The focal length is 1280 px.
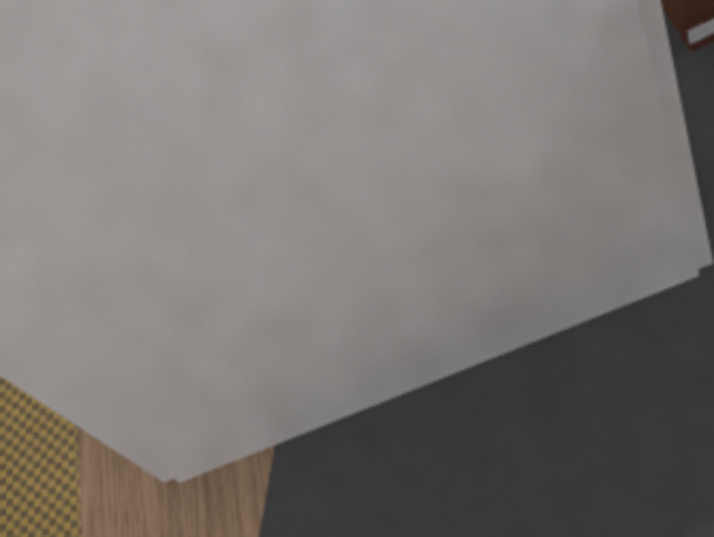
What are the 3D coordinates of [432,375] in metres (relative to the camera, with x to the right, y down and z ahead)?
(0.038, 0.053, 0.654)

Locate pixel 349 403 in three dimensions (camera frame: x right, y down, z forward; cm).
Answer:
(-0.4, 6.8, 65.5)

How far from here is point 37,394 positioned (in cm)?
56.9

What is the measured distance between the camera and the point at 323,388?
24.90 inches

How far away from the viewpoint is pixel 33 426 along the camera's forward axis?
1849 millimetres

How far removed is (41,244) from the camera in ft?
1.537

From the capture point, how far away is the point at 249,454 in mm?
675

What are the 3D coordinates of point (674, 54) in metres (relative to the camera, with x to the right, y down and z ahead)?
(0.173, -0.116, 0.696)

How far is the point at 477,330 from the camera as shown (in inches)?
24.58

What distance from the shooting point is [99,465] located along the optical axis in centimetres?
70.2

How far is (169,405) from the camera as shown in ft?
1.981

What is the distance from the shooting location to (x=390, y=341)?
60.9 centimetres
